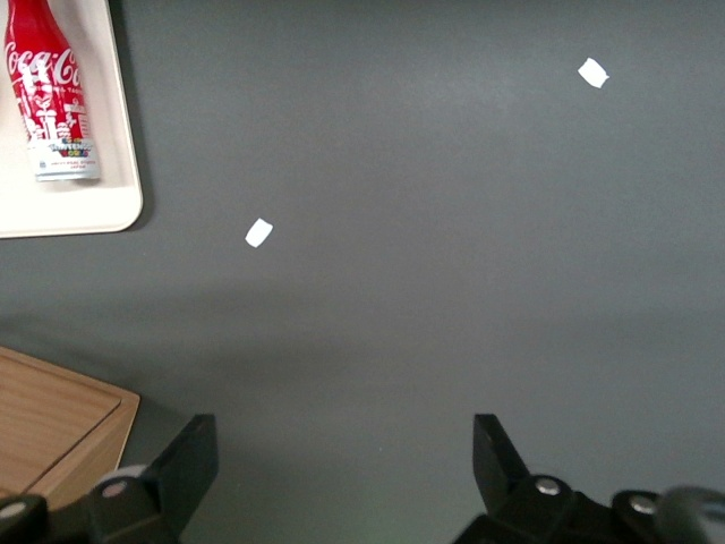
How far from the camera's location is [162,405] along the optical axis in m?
0.505

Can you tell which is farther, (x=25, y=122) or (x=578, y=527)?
(x=25, y=122)

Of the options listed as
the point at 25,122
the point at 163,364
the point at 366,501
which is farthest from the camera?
the point at 366,501

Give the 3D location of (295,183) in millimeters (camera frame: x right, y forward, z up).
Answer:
(-75, 451, 92)

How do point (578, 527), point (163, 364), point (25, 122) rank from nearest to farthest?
1. point (578, 527)
2. point (25, 122)
3. point (163, 364)

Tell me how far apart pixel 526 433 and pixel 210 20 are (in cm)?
56.7

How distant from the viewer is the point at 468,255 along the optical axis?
1.556 ft

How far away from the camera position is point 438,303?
1.594ft

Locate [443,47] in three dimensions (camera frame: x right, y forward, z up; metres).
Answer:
(0.074, 0.426, 0.221)

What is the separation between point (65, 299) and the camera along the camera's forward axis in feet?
1.552

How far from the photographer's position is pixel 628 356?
0.507 metres

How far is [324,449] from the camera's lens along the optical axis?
1.719 ft

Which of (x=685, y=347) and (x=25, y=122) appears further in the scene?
(x=685, y=347)

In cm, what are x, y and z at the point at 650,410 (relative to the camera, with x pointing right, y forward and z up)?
(34.4, 52.5, -16.8)

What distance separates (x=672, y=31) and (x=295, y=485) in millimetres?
645

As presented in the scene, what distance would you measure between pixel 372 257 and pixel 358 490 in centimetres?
29.4

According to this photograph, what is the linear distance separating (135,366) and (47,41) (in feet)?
1.088

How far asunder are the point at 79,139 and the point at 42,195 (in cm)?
8.2

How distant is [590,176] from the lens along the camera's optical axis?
0.459m

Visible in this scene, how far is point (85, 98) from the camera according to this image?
0.428 m

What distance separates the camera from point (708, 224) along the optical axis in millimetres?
475

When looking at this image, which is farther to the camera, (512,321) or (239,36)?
(512,321)

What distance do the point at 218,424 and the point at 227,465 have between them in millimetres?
56
